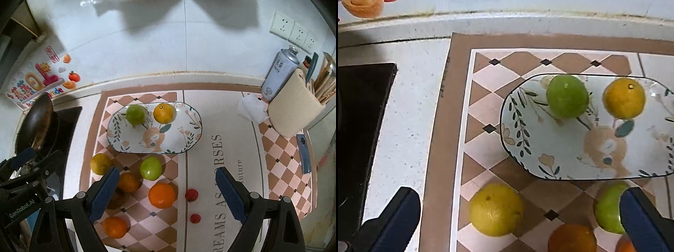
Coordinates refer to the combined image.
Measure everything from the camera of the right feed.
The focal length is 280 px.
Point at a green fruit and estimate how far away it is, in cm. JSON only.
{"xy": [567, 96], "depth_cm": 35.6}
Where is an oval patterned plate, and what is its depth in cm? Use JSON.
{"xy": [654, 153], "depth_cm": 35.8}
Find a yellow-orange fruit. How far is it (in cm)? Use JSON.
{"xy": [625, 99], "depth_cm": 34.8}
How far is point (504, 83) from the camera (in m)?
0.430
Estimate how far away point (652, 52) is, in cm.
46.1
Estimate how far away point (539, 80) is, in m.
0.402
